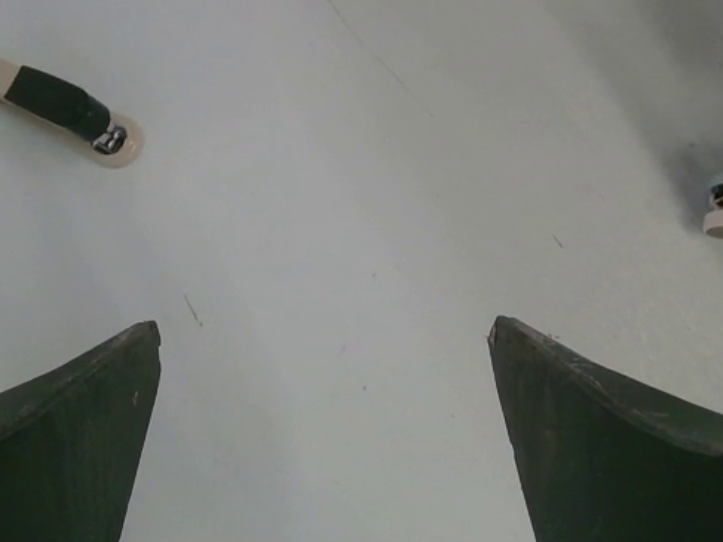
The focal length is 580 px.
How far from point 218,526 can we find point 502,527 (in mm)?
174

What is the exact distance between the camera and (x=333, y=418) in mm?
365

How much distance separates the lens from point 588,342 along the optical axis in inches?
14.18

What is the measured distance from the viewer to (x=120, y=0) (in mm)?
424

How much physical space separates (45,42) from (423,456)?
0.41 metres

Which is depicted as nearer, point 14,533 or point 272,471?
point 14,533

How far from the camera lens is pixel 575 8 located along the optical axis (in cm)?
39.3

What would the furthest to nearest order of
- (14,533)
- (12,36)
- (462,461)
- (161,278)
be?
(12,36)
(161,278)
(462,461)
(14,533)

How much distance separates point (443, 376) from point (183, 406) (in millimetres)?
169

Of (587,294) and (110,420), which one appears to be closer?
(110,420)

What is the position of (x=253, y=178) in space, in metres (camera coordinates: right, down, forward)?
(-0.075, -0.063, 0.396)

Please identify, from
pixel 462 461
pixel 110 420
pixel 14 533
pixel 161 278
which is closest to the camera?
pixel 14 533

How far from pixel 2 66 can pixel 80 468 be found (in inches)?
15.02

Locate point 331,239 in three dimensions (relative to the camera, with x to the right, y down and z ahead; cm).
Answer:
(-2.0, -2.1, 38.3)

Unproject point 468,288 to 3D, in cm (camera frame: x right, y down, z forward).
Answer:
(6.7, 1.1, 37.0)

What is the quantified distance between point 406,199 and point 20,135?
290 millimetres

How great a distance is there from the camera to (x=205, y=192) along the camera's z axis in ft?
1.30

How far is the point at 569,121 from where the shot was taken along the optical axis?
382mm

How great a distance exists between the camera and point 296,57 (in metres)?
0.41

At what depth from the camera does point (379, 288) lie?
1.230 ft

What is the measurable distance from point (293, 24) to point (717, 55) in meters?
0.28

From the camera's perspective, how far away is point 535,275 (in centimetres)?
36.8

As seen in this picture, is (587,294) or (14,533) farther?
(587,294)
